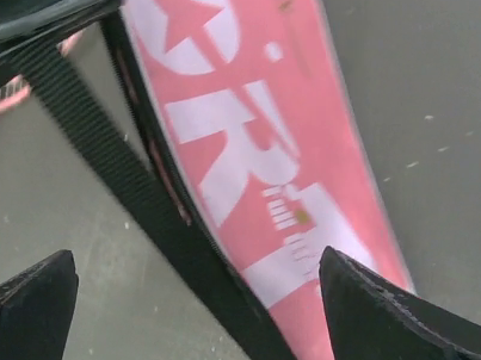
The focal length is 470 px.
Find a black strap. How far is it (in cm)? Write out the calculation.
Pixel: (63, 93)
Endpoints: (177, 272), (212, 245)
Size in the image = √((212 − 177)² + (272 − 245)²) = 44 px
Actual size ≈ 1.6 cm
Distance = focal length × actual size ÷ size in the image = 470 × 1.6 ÷ 44 = 17.1 cm
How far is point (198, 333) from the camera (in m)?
0.42
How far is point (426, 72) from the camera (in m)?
0.39
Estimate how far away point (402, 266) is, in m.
0.37
